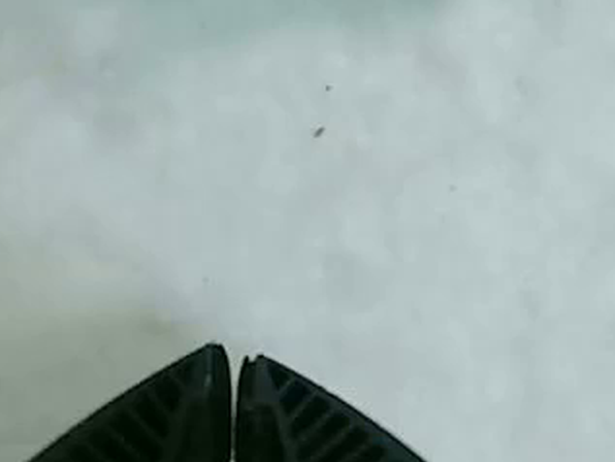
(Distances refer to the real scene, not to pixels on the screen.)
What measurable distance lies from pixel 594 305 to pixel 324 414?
0.213 feet

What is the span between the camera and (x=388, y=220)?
160 mm

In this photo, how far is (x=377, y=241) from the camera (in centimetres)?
15.9

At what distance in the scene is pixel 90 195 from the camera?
159 millimetres

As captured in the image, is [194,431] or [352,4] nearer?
[194,431]

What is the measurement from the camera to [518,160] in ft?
0.534

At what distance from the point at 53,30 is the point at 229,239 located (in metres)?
0.051

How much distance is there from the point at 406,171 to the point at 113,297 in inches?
2.28

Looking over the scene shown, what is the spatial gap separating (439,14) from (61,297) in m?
0.087

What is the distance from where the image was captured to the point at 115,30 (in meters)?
0.165

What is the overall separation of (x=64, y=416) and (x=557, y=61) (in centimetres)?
11.1

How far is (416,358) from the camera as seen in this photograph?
0.156 meters

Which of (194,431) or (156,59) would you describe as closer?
(194,431)

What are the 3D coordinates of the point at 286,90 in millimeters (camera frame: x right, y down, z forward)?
(-4, -26, 164)

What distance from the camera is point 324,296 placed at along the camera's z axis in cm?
15.7

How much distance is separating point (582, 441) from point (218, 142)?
8.5 cm

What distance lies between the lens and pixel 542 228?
0.161 metres

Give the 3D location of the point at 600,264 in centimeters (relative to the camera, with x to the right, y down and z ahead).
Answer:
(5.3, 0.6, 16.0)

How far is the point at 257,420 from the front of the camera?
11.9cm

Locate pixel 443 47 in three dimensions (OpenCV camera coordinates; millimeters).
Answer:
(25, -34, 166)
